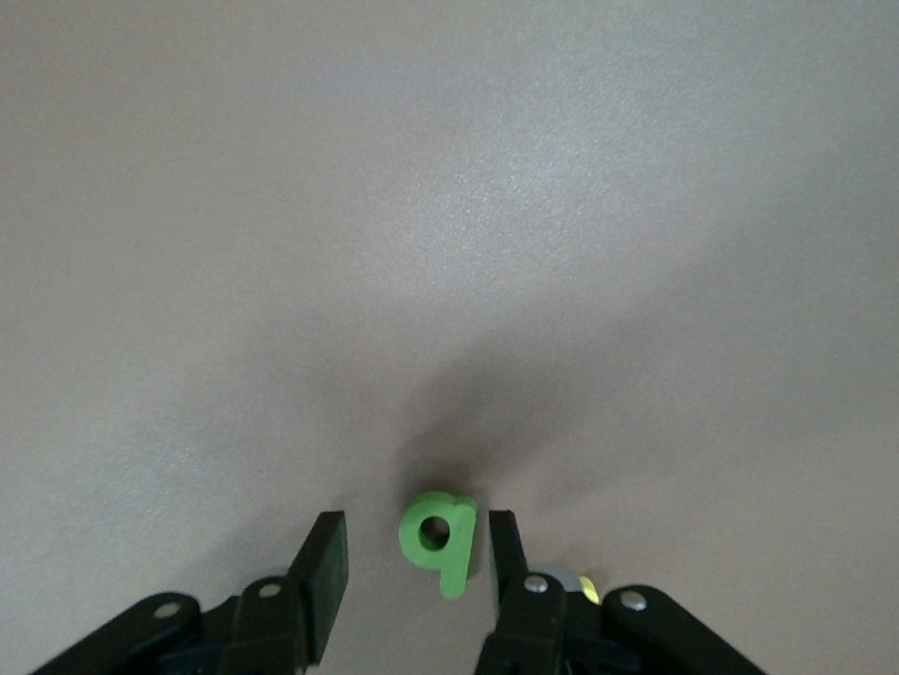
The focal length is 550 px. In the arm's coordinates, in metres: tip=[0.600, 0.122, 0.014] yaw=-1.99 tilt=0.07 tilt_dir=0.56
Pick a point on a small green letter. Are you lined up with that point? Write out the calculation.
Small green letter: pixel (438, 519)
Going straight down, the gripper lands at: (421, 519)
Offset right in the image ≈ 0.006 m
Offset up in the image ≈ -0.003 m
Image right, in the arm's axes = (cos(yaw), sin(yaw)) = (cos(-1.99), sin(-1.99)) = (-0.407, -0.913)
Image up, in the arm's axes = (-sin(yaw), cos(yaw)) = (0.913, -0.407)
Move = offset right × image right + offset up × image up = 0.006 × (-0.407, -0.913) + (-0.003) × (0.913, -0.407) = (-0.005, -0.004) m
New position = tip + move = (0.600, 0.122) + (-0.005, -0.004) = (0.595, 0.118) m
Distance to move = √((-0.005)² + (-0.004)²) = 0.006 m
Lined up (within 0.02 m)? 0.006 < 0.02, so yes
